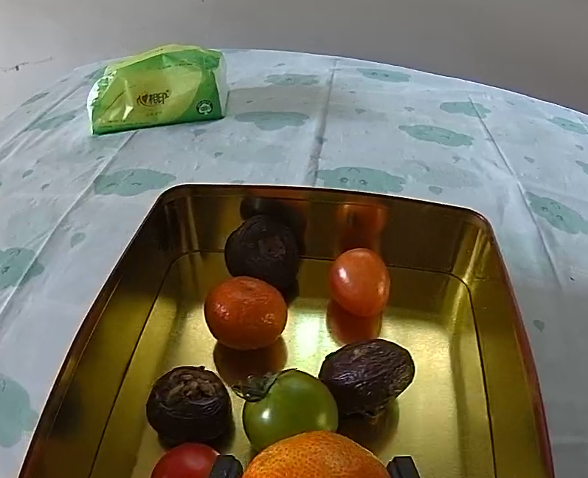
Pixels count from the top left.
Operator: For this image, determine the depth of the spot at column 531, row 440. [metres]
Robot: around 0.134 metres
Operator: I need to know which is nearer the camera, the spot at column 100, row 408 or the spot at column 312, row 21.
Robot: the spot at column 100, row 408
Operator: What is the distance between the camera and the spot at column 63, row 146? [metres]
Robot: around 0.419 metres
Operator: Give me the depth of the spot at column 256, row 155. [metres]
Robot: around 0.377 metres
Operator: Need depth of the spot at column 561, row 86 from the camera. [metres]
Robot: around 0.750 metres
